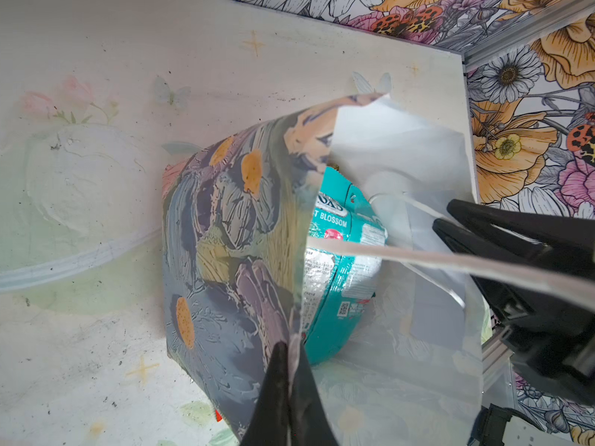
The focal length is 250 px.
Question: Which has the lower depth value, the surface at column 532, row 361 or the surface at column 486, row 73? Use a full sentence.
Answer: Out of the surface at column 532, row 361 and the surface at column 486, row 73, closest to the camera is the surface at column 532, row 361.

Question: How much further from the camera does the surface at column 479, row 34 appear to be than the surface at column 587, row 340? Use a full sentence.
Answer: With the surface at column 587, row 340 set to zero depth, the surface at column 479, row 34 sits at 0.427m.

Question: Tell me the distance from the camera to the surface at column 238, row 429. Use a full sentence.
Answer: Seen from the camera, the surface at column 238, row 429 lies at a depth of 0.128m.

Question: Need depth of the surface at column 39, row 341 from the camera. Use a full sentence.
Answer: The estimated depth of the surface at column 39, row 341 from the camera is 0.243m.

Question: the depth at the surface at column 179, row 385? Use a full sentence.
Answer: In this image, the depth of the surface at column 179, row 385 is roughly 0.304m.

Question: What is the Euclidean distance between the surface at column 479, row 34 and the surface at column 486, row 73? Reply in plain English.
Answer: Straight-line distance, the surface at column 479, row 34 to the surface at column 486, row 73: 0.150m.

